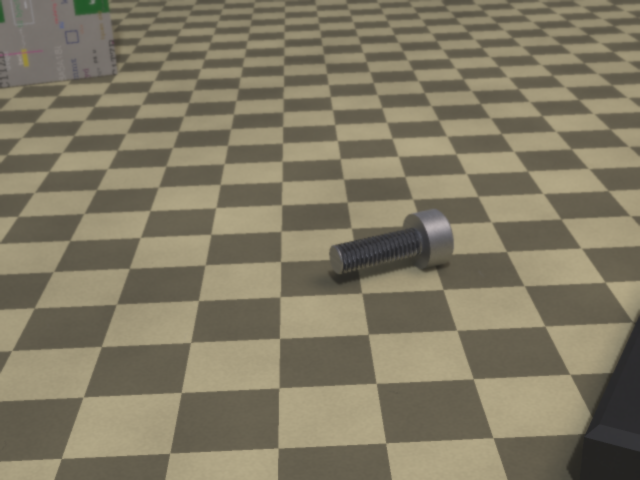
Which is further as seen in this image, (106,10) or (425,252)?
(106,10)

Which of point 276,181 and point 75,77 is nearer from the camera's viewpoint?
point 276,181

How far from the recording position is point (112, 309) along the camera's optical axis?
0.767 feet

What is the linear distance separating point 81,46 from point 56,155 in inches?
4.71

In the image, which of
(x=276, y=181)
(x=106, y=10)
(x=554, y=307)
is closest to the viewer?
(x=554, y=307)

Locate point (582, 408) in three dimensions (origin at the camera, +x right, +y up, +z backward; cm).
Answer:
(5.4, -3.4, -18.8)

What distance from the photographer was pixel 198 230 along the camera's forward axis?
0.28m

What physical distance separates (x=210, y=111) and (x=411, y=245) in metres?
0.18

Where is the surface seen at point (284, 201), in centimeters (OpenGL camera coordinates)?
(-1.2, 1.2, -29.7)

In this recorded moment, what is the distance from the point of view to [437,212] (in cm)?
24.5

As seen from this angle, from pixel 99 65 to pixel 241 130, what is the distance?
4.87 inches

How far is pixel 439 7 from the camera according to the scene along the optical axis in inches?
23.57

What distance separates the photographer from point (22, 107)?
16.20 inches

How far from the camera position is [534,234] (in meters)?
0.27

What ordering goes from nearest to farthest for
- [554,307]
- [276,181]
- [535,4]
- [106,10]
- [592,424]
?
[592,424], [554,307], [276,181], [106,10], [535,4]

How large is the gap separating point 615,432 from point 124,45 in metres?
0.43

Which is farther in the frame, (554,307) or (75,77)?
(75,77)

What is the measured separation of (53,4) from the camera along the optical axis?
1.433 feet

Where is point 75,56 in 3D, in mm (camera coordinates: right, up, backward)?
(-120, 90, -449)

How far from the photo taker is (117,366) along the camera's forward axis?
20.9 cm

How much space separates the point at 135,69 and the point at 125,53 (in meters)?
0.04

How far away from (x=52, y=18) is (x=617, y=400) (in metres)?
0.35

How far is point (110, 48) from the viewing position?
454mm
